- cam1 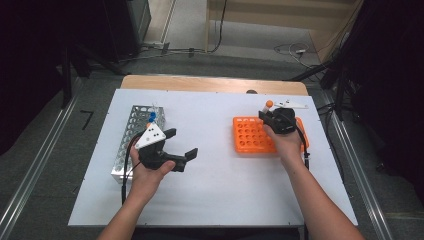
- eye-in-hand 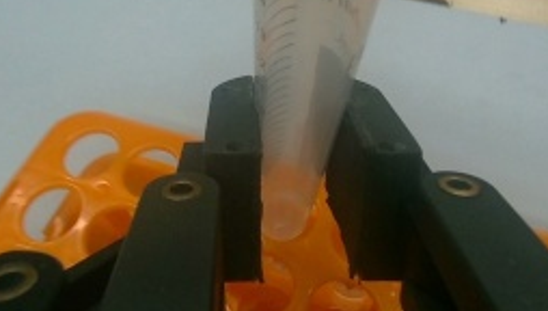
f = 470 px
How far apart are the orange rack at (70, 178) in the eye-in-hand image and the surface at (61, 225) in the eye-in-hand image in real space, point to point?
0.015 m
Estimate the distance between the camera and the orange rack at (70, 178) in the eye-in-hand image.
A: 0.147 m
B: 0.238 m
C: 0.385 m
A: 0.147 m
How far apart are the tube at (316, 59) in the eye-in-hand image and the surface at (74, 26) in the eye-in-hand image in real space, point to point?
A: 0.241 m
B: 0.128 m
A: 0.241 m
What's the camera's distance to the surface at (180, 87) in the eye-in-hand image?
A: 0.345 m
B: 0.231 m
B: 0.231 m
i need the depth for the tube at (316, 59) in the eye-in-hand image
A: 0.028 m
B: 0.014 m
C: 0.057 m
C: 0.057 m
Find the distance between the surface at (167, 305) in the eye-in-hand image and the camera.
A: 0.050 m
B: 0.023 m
A: 0.050 m
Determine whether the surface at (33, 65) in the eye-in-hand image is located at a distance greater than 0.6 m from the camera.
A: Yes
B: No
B: No
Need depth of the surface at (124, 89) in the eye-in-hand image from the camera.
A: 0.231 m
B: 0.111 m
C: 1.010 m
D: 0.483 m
A: 0.231 m
